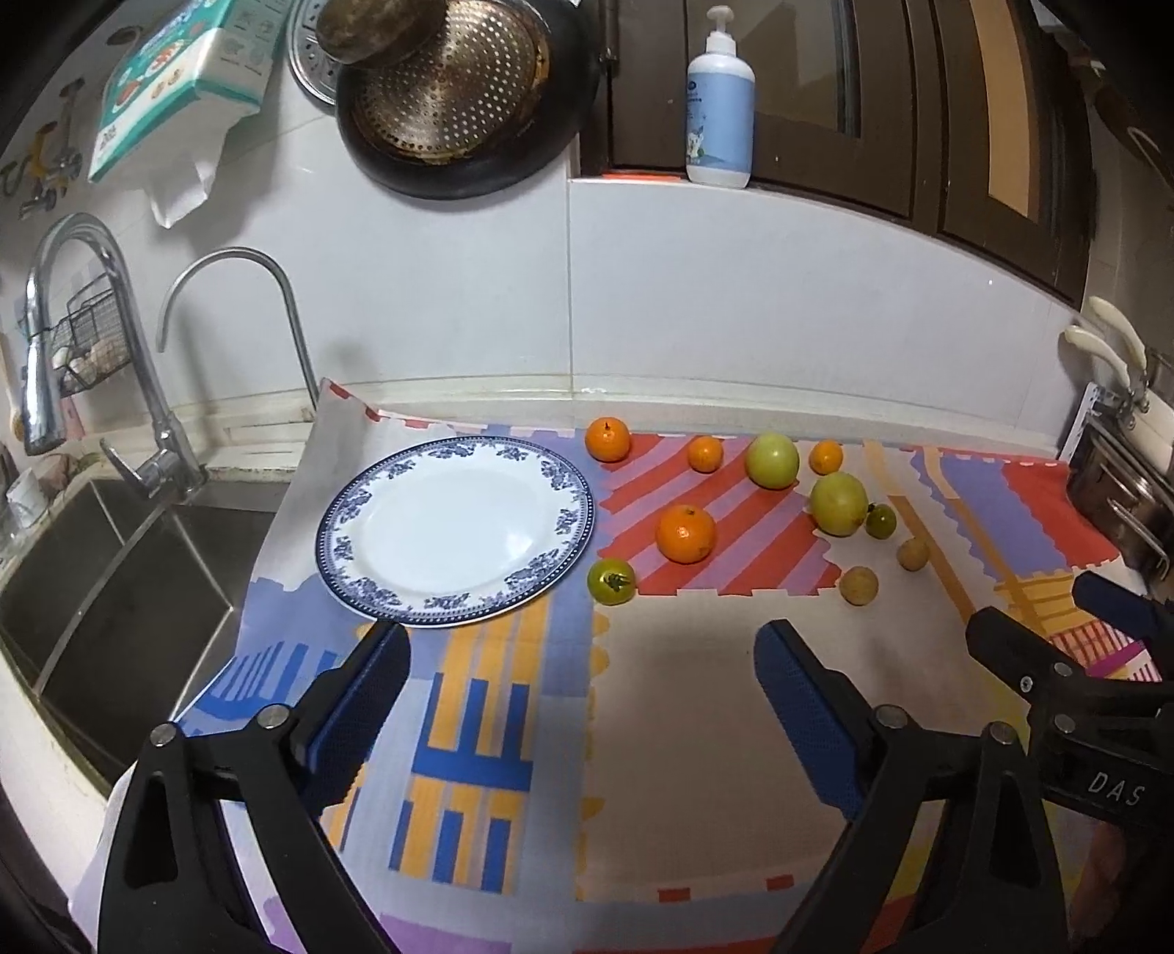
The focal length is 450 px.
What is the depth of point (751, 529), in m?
0.34
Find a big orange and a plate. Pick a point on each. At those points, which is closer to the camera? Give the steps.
Big orange: at (687, 531), depth ≈ 29.7 cm
Plate: at (454, 531), depth ≈ 33.6 cm
Depths: 29.7 < 33.6
Answer: big orange
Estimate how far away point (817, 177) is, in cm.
32.7
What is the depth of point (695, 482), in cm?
38.6
